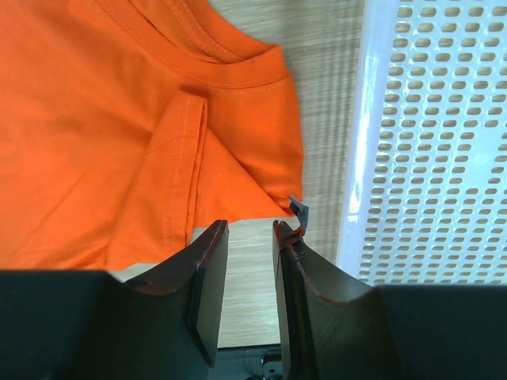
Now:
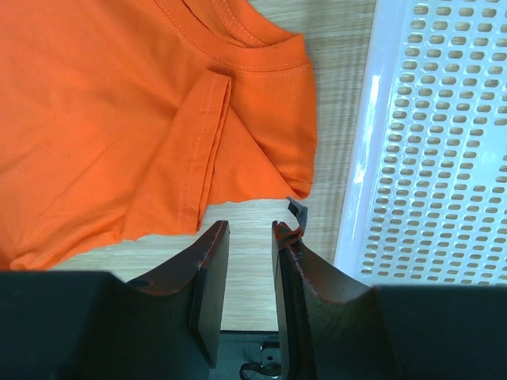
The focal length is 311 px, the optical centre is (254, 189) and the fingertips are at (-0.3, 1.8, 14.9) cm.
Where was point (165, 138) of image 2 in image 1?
[142, 166]
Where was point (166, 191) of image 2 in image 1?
[149, 219]
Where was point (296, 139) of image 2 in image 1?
[281, 156]
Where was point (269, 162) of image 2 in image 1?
[255, 183]
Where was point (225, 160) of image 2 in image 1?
[208, 184]
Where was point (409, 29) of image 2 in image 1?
[394, 33]
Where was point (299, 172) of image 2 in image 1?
[287, 191]
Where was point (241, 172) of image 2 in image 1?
[226, 194]
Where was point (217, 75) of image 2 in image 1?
[191, 96]
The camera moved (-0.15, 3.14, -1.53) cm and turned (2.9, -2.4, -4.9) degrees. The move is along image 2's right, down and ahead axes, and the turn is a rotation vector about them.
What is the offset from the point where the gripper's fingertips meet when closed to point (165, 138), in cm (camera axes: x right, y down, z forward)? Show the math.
Same point in image 1: (142, 166)
Lens distortion: small
Without the rotation = (142, 166) rotated by (-2.9, 2.4, 4.9) degrees = (158, 173)
Shift in y = 173 − 138 = 35 px
Pixels from centre = 173 − 189 = -16 px
Depth = (focal length × move down − pixels from centre × move ahead) ÷ shift = (311 × 3.14 − (-16) × (-1.53)) ÷ 35 = (976.54 − 24.48) ÷ 35 = 952.06 ÷ 35 = 27.2 cm
Right of the camera = (x − centre x) × depth ÷ focal length = (165 − 254) × 27.2 ÷ 311 = -7.8 cm
Down from the camera = (y − centre y) × depth ÷ focal length = (138 − 189) × 27.2 ÷ 311 = -4.5 cm
Offset = (right, down, depth) − fingertips = (-7.8, -4.5, 27.2) − (-0.3, 1.8, 14.9) = (-7.5, -6.3, 12.3) cm
Between the fingers? no
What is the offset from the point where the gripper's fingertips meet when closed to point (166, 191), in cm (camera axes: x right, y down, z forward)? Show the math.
Same point in image 1: (149, 219)
Lens distortion: small
Without the rotation = (149, 219) rotated by (-2.9, 2.4, 4.9) degrees = (160, 226)
Shift in y = 226 − 191 = 35 px
Pixels from centre = 226 − 189 = 37 px
Depth = (focal length × move down − pixels from centre × move ahead) ÷ shift = (311 × 3.14 − 37 × (-1.53)) ÷ 35 = (976.54 − (-56.61)) ÷ 35 = 1033.15 ÷ 35 = 29.5 cm
Right of the camera = (x − centre x) × depth ÷ focal length = (166 − 254) × 29.5 ÷ 311 = -8.3 cm
Down from the camera = (y − centre y) × depth ÷ focal length = (191 − 189) × 29.5 ÷ 311 = 0.2 cm
Offset = (right, down, depth) − fingertips = (-8.3, 0.2, 29.5) − (-0.3, 1.8, 14.9) = (-8.0, -1.6, 14.6) cm
Between the fingers? no
